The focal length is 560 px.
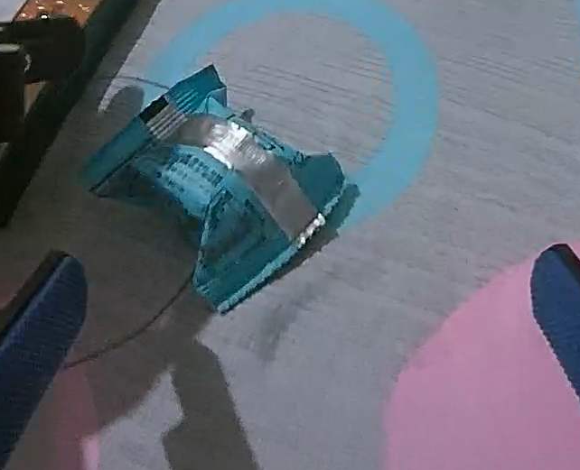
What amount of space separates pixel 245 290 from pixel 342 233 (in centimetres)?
3.2

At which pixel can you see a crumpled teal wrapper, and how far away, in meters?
[222, 179], 0.136 meters

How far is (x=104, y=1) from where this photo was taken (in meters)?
0.18

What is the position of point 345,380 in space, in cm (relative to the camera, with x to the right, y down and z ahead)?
(1.4, 3.9, 14.3)

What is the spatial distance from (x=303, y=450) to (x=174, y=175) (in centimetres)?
7.8

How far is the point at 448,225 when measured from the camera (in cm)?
15.5

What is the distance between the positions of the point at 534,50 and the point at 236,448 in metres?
0.16

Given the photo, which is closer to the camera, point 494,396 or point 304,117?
point 494,396

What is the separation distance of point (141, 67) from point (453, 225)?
0.12 meters

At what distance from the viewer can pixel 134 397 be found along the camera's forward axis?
145mm

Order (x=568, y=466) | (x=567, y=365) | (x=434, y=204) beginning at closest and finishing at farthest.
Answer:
(x=567, y=365), (x=568, y=466), (x=434, y=204)

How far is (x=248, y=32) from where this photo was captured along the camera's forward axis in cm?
18.6

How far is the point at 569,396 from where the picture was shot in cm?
13.5

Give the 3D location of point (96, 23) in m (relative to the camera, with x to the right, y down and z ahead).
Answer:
(-0.069, -0.071, 0.176)

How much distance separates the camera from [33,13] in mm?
175

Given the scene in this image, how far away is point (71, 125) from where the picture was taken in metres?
0.18

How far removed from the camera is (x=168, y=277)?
0.16 metres

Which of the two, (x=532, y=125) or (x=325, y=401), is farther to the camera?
(x=532, y=125)
